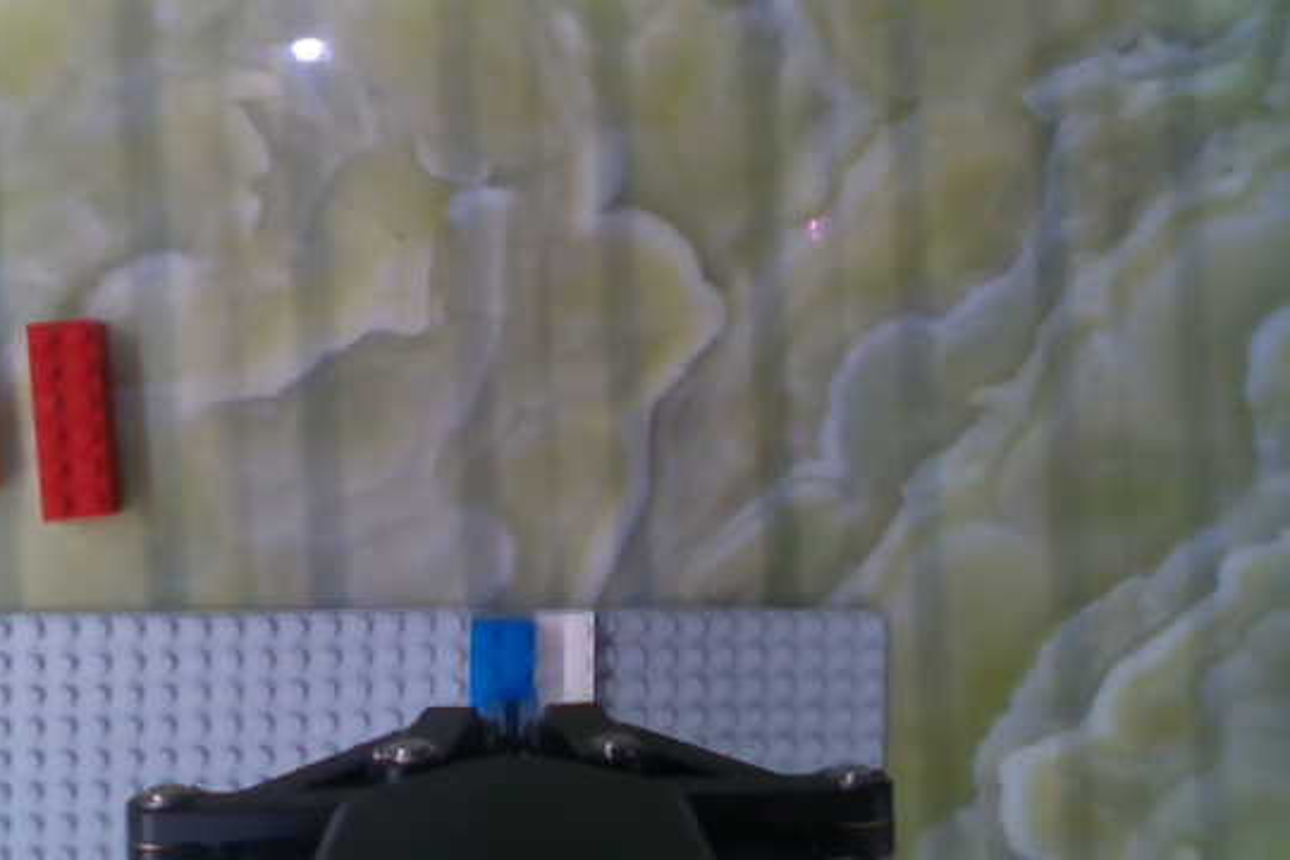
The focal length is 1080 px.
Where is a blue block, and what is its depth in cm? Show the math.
Pixel: (502, 634)
Edge pixels: (471, 665), (533, 665)
Size in the image = 533 - 471 = 62 px
True size ~ 1.6 cm
Distance from the camera = focal length * true size / size in the image = 1080 * 1.6 / 62 = 27.9 cm
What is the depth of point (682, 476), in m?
0.285
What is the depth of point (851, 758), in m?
0.288
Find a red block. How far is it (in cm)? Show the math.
Pixel: (65, 345)
Edge pixels: (66, 323), (81, 516)
Size in the image = sqrt((81 - 66)**2 + (516 - 323)**2) = 194 px
True size ~ 4.6 cm
Distance from the camera = focal length * true size / size in the image = 1080 * 4.6 / 194 = 25.6 cm
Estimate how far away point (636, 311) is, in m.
0.284
